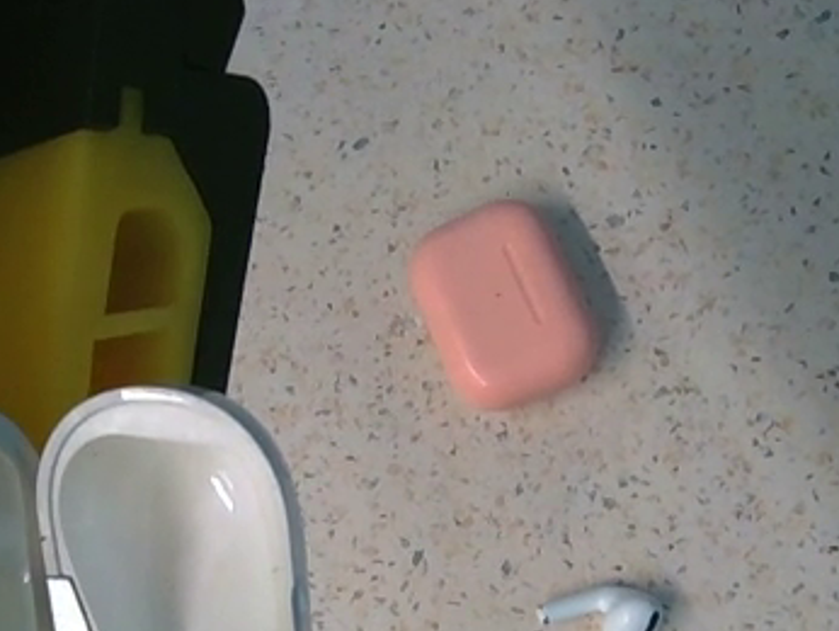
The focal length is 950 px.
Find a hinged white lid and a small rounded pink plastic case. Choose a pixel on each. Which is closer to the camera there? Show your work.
Hinged white lid: pixel (175, 569), depth ≈ 8.2 cm
Small rounded pink plastic case: pixel (503, 302), depth ≈ 27.1 cm
Depths: 8.2 < 27.1
Closer: hinged white lid
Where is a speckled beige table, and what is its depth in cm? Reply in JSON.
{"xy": [680, 59], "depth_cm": 28.8}
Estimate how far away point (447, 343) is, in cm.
27.7
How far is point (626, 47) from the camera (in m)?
0.293
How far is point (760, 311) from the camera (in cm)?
27.2
